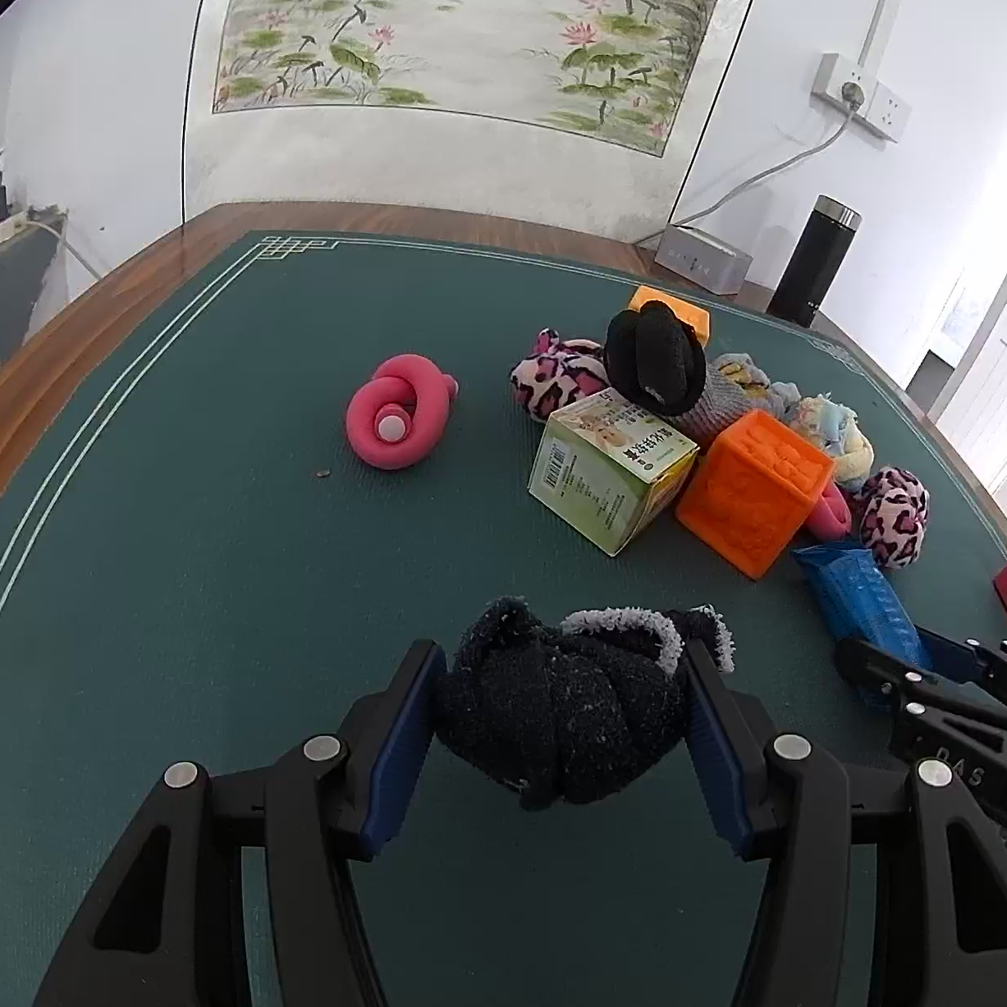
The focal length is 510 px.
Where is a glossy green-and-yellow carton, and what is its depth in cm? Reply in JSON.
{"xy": [610, 469], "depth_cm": 19.4}
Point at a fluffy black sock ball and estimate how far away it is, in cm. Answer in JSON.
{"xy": [563, 716], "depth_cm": 9.0}
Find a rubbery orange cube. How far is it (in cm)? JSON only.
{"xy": [752, 494], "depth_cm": 20.9}
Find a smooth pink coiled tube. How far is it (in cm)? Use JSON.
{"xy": [398, 423], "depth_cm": 19.9}
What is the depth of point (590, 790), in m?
0.091
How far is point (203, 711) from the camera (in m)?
0.122
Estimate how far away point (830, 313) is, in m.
0.778
